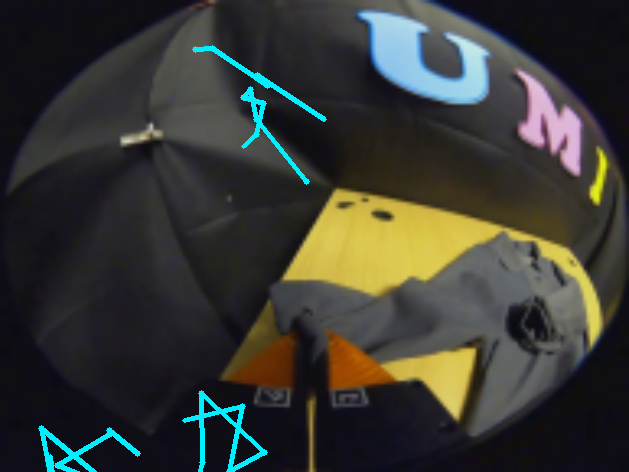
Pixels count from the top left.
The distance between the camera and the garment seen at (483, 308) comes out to 21.4 cm.
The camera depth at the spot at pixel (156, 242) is 36.7 cm.
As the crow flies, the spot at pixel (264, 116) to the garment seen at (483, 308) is 59.9 cm.
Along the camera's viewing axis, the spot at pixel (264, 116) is 40.8 cm out.
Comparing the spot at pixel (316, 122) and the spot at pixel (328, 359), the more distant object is the spot at pixel (316, 122).
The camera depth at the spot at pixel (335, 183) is 57.0 cm.
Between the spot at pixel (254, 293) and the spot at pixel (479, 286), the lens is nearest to the spot at pixel (479, 286).
